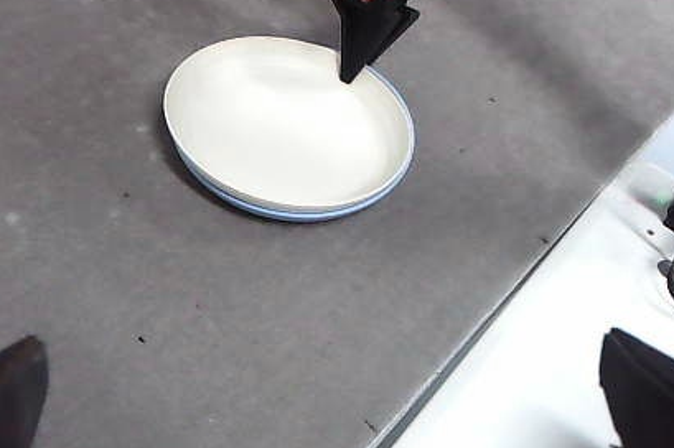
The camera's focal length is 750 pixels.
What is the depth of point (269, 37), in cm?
71.5
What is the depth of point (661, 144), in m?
0.71
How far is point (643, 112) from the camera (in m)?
0.73
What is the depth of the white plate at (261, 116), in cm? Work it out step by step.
True size ~ 20.4 cm
Opposite edges: (165, 95), (410, 156)
Apparent size = sqrt((410 - 165)**2 + (156 - 95)**2) = 252 px
Distance from the camera = focal length * true size / apparent size = 750 * 20.4 / 252 = 60.7 cm
